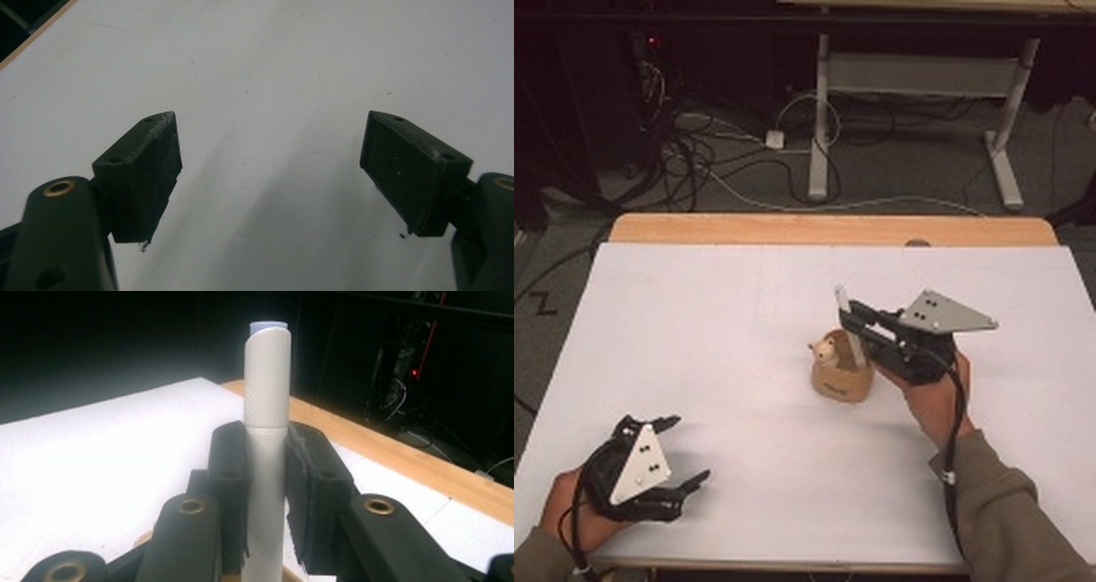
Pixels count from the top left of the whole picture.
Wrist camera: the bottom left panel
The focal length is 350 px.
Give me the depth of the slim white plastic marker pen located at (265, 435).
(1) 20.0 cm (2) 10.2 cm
(2)
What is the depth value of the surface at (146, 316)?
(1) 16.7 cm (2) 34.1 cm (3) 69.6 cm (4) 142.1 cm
(3)
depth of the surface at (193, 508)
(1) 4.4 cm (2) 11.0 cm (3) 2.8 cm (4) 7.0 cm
(4)
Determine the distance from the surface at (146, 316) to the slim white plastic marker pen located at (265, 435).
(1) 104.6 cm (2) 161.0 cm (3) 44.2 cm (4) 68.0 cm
(4)
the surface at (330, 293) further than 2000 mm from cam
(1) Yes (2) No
(2)
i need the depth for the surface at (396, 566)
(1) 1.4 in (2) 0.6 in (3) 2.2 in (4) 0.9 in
(3)
